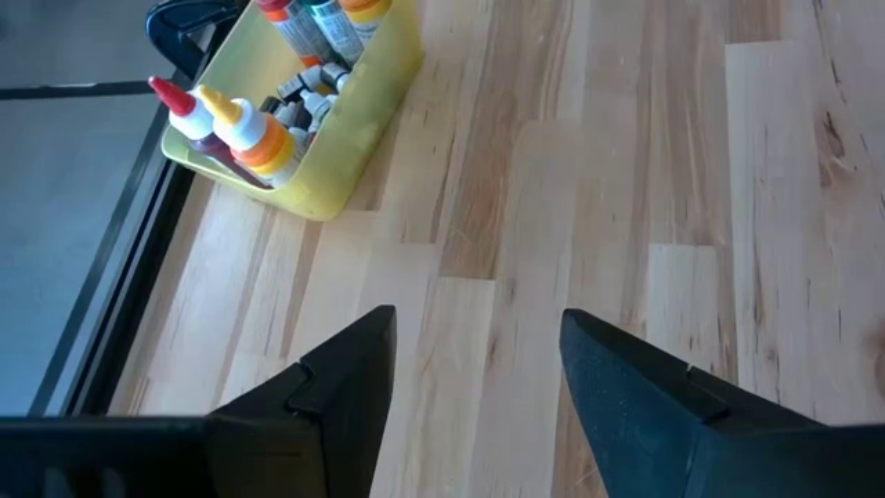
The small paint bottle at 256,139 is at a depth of 0.265 meters.
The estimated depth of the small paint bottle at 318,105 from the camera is 0.343 meters.
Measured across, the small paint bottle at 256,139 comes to 0.027 meters.
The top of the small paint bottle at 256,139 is 0.107 meters above the table.
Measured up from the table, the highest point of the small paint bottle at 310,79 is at 0.022 meters.
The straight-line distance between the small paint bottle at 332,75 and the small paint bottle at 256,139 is 0.121 meters.
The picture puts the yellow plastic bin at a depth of 0.358 meters.
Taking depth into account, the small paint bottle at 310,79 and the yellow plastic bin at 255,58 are 0.045 meters apart.
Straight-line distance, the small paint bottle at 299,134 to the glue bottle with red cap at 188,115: 0.089 meters.
